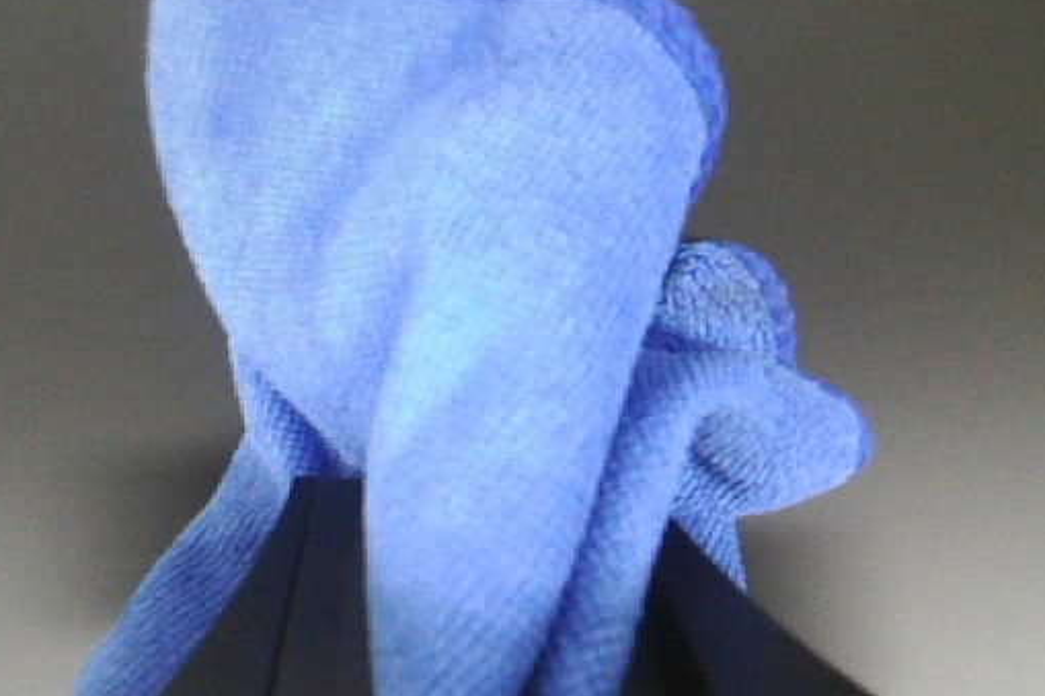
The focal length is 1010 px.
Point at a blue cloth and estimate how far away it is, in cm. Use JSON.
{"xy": [438, 148], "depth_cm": 10.6}
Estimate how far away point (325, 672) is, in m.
0.081
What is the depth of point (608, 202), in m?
0.102
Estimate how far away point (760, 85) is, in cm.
16.0
